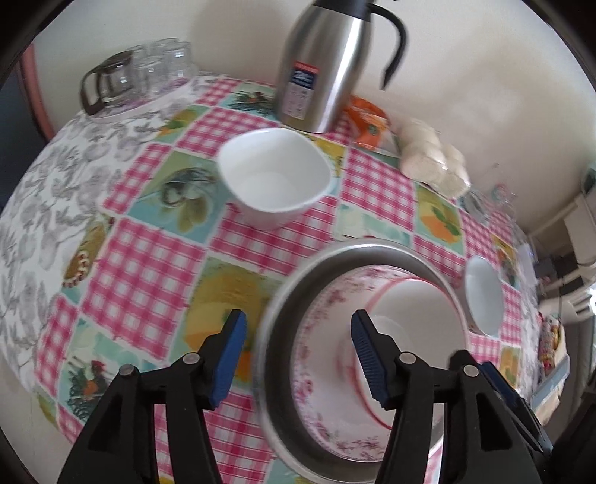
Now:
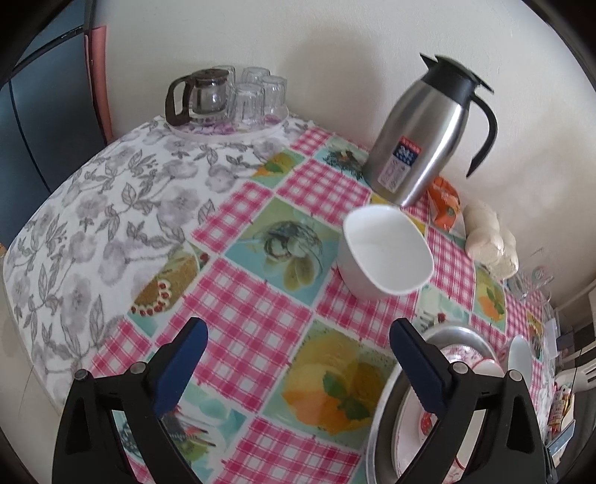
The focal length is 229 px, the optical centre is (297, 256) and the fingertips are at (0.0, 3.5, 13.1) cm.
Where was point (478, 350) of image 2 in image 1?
[416, 273]
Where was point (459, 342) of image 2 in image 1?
[381, 263]
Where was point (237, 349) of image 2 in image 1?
[140, 298]
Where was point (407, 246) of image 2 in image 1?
[301, 164]
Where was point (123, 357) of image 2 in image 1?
[61, 330]
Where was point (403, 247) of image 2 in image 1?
[301, 166]
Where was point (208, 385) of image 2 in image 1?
[121, 338]
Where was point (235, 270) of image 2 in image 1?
[135, 225]
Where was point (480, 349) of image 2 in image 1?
[418, 271]
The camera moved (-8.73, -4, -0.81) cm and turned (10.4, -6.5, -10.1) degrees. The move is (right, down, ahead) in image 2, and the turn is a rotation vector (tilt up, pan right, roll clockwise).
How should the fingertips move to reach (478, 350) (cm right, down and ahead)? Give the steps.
Same point in image 1: (416, 273)
Lens distortion: too large to triangulate
Depth ≈ 19.8 cm
Right of the camera ≈ 22.5 cm
Down from the camera ≈ 11.7 cm
From the fingertips = (right, down, depth) - fingertips = (22.5, 11.7, 19.8) - (0.0, 3.5, 13.1) = (22.5, 8.2, 6.7) cm
Between the fingers? no
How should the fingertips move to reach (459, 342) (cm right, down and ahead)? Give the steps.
Same point in image 1: (381, 263)
Lens distortion: too large to triangulate
Depth ≈ 19.9 cm
Right of the camera ≈ 18.5 cm
Down from the camera ≈ 9.9 cm
From the fingertips = (right, down, depth) - fingertips = (18.5, 9.9, 19.9) - (0.0, 3.5, 13.1) = (18.5, 6.4, 6.8) cm
Between the fingers? no
